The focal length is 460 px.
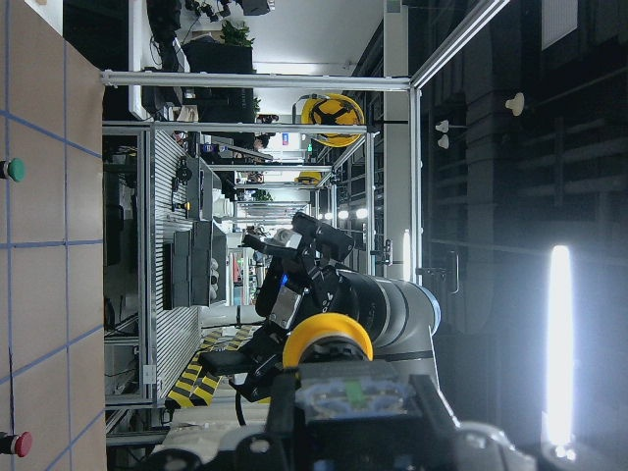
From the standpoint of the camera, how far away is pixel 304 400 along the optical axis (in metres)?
0.130

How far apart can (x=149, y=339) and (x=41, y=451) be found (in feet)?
2.873

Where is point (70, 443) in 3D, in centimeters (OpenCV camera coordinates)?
(-56.9, 47.2, 103.3)

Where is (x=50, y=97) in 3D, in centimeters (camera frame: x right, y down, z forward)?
(-57.8, -29.2, 97.5)

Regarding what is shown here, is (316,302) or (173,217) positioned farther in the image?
(173,217)

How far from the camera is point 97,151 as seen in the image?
3.995ft

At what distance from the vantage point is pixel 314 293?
36.7cm

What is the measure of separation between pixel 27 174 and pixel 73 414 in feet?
1.827

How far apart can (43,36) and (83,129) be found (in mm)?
240

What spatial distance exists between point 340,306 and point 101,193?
3.474 feet

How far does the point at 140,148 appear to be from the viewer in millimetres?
1802

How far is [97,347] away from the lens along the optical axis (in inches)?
47.33

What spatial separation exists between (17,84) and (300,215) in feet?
2.411

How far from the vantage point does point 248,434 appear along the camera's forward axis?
0.371ft

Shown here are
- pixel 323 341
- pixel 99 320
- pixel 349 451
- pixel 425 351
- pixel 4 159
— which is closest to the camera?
pixel 349 451

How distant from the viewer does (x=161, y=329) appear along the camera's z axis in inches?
73.23

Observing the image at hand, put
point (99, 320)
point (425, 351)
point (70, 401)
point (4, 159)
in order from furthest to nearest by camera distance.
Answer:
point (99, 320), point (70, 401), point (4, 159), point (425, 351)

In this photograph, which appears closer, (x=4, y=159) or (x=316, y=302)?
(x=316, y=302)

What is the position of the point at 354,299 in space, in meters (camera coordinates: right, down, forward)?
(0.028, 0.057, 0.398)

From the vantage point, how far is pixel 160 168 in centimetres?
191.4

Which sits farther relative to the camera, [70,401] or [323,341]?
[70,401]

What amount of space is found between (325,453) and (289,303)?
0.249 meters

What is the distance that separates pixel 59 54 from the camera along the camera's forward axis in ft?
3.324
